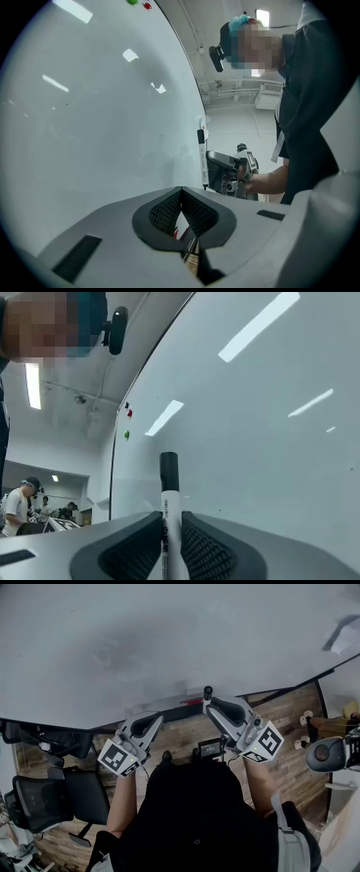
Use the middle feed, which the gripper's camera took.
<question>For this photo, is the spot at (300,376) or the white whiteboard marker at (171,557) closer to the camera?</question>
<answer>white whiteboard marker at (171,557)</answer>
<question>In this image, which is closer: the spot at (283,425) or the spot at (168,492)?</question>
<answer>spot at (168,492)</answer>
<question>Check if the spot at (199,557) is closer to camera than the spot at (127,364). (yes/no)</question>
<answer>Yes</answer>
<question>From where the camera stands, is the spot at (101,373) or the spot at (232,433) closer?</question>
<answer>spot at (232,433)</answer>
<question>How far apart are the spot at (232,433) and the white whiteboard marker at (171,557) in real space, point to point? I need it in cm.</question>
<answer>15.9</answer>
